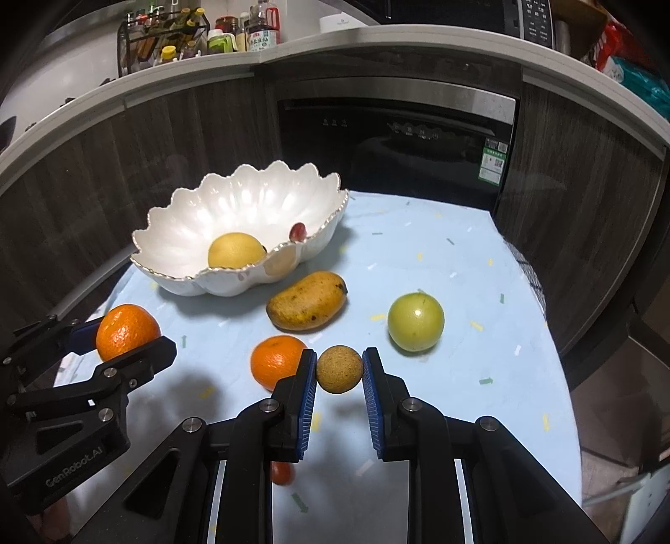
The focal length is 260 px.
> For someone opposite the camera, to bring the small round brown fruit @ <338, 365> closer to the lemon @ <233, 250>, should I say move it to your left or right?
Right.
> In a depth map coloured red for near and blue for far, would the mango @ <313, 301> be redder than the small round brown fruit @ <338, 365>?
No.
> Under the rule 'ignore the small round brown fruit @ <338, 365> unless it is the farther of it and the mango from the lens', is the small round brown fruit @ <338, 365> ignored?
Yes.
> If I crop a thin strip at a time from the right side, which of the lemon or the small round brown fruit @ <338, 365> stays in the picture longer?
The lemon.
